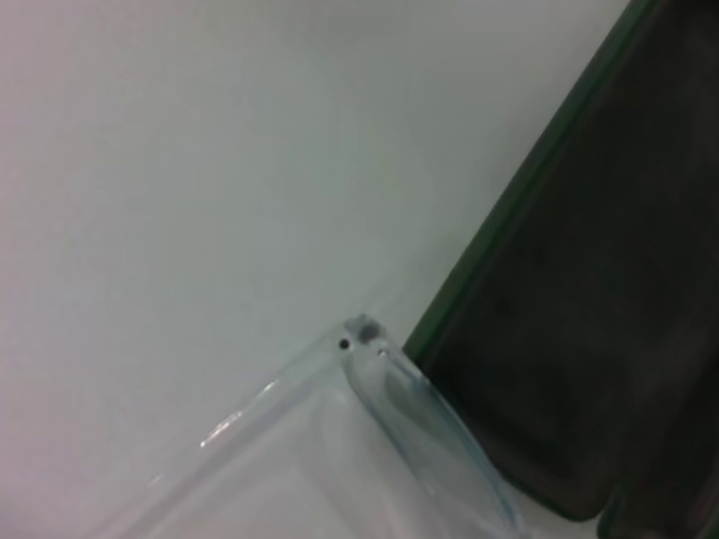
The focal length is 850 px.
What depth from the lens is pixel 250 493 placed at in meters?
0.225

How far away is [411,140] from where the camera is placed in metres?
0.234

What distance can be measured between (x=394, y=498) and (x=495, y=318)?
0.057m

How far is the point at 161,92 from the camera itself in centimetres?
21.8

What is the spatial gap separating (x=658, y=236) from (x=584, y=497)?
0.247 feet

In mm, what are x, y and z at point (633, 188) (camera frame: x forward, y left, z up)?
(237, -76, 23)

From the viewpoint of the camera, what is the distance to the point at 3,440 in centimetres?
20.7

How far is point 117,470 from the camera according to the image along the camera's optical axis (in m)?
0.214

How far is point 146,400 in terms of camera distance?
21.6 centimetres

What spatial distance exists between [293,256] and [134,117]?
0.053m

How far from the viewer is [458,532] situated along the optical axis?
0.787 ft

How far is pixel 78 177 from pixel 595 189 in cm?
13.5

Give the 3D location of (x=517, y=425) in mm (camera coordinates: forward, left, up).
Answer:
(227, -42, -42)

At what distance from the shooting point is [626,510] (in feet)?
0.776

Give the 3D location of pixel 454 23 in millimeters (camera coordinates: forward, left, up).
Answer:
(239, -27, 69)

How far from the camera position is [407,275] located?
0.233 m

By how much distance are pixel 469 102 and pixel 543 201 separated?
3.5cm

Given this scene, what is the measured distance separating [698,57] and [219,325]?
6.06 inches
